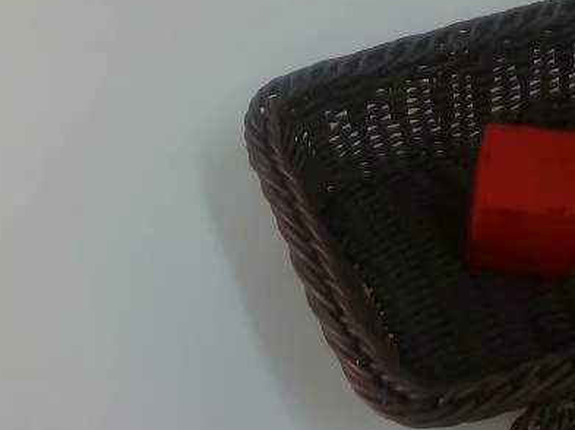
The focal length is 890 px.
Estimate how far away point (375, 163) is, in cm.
46.6
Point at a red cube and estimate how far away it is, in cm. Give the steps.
Location: (531, 199)
Edges: (525, 270), (540, 127)
Span in the image = sqrt((540 - 525)^2 + (270 - 127)^2) = 144 px
Actual span: about 6.7 cm
Depth = focal length * actual span / span in the image = 890 * 6.7 / 144 = 41.4 cm
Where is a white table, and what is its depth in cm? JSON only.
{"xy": [40, 228], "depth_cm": 46.5}
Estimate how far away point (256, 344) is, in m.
0.434
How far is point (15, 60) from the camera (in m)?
0.522
